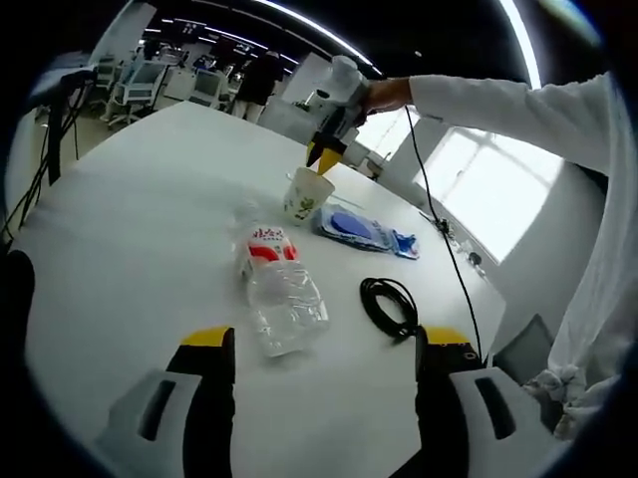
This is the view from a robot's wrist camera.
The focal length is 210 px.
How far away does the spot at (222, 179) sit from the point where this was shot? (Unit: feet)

I'd estimate 1.1 ft.

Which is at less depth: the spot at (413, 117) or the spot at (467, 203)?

Should be the spot at (467, 203).

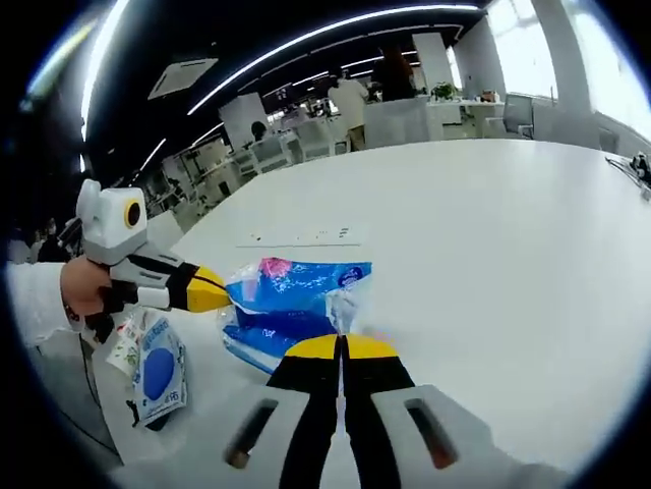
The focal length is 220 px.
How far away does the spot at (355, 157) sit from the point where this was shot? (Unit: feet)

I'd estimate 2.5 ft.

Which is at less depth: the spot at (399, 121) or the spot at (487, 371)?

Should be the spot at (487, 371).

